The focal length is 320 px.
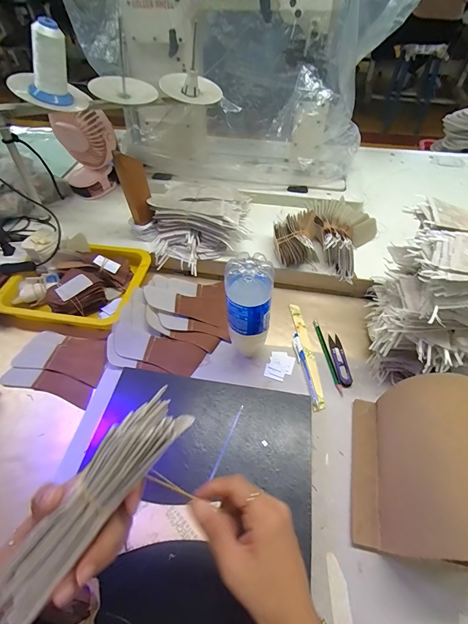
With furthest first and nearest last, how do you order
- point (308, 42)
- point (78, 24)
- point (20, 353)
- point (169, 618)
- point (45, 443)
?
1. point (78, 24)
2. point (308, 42)
3. point (20, 353)
4. point (45, 443)
5. point (169, 618)

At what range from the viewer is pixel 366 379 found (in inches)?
20.49

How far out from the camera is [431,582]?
36.5 cm

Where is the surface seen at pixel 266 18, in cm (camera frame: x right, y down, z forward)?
(6.3, -56.1, 61.7)

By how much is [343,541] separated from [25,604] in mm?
332

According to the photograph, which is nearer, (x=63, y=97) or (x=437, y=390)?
(x=437, y=390)

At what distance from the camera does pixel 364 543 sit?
1.255ft

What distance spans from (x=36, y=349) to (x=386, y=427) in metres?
0.570

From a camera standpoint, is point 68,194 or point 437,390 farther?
point 68,194

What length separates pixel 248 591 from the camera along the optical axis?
0.241 metres

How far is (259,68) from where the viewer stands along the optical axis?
65.9 cm

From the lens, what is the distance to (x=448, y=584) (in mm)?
363

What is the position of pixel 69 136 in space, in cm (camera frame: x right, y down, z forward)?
(-37.0, -39.6, 72.8)

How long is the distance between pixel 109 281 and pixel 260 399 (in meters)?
0.378

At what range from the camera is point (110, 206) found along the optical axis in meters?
0.757

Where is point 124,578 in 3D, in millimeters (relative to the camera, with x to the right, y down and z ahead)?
(-122, 295, 357)

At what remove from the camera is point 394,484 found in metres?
0.398

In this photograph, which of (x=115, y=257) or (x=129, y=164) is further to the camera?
(x=115, y=257)

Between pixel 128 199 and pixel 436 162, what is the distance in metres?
0.819

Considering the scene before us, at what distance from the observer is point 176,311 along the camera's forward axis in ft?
1.919

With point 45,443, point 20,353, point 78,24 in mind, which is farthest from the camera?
point 78,24

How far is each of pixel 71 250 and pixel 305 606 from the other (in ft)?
2.060

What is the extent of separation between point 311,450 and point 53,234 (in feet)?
1.986
